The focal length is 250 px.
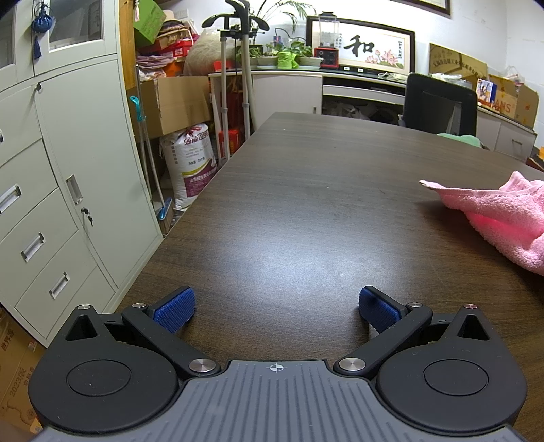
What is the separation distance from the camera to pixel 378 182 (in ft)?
0.925

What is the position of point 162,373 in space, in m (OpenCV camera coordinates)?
(-0.030, 0.037, 0.054)

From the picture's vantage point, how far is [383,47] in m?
1.451

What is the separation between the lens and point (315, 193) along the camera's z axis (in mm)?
256

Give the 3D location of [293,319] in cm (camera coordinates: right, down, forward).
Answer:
(0.9, 5.3, 14.5)

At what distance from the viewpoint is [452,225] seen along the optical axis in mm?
216

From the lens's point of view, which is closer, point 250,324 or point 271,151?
point 250,324

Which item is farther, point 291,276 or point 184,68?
point 184,68

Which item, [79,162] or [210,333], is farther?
[79,162]

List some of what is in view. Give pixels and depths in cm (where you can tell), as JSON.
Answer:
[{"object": "crumpled pink terry towel", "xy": [503, 218]}, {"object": "dark wood-grain table", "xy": [306, 190], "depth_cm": 26.1}]

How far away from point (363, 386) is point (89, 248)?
101.0 cm

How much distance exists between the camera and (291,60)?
4.190 ft

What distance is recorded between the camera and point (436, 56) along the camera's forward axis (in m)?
1.364

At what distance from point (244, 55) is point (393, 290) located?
136.3 cm

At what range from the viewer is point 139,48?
1.315 meters

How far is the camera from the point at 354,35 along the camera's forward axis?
145.6cm

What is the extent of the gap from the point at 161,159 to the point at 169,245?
1515mm

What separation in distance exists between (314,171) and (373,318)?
214 millimetres
